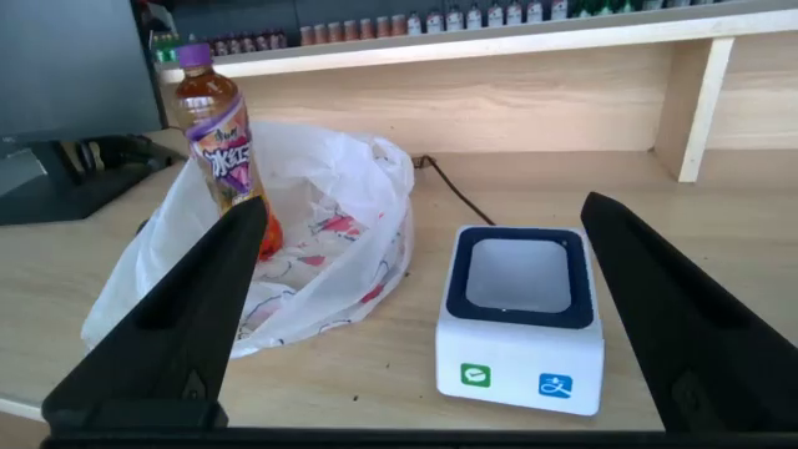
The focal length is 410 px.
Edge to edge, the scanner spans 3.8 inches.
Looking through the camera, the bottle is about 15.5 inches away.
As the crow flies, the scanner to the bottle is 12.3 inches.
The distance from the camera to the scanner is 10.1 inches.
